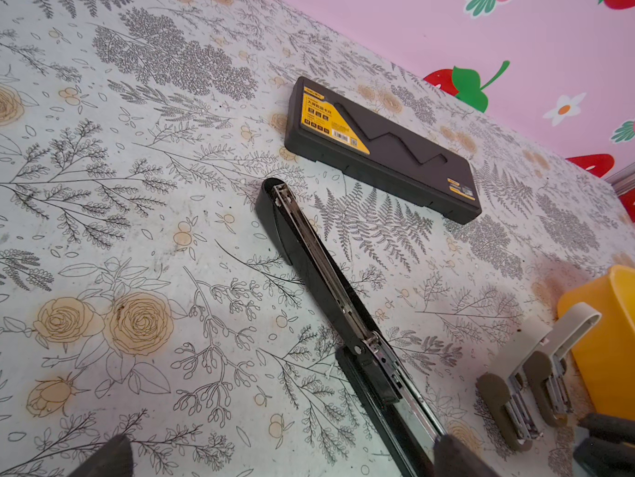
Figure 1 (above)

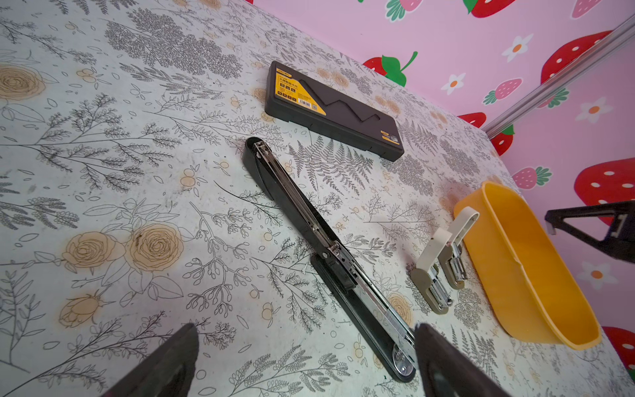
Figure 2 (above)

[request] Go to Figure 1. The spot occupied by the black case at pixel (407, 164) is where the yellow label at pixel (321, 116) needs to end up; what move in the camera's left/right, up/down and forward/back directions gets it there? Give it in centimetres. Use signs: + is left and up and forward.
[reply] -10.1, -3.7, 3.0
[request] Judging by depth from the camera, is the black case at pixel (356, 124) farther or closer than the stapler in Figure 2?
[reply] farther
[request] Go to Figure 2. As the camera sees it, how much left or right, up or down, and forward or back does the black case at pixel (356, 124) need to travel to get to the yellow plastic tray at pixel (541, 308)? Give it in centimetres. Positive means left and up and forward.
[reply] -23.0, -24.8, -6.9
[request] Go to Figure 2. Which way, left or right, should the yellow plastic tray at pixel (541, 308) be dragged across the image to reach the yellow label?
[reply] left
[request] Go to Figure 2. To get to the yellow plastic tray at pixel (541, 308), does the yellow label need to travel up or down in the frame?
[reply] down
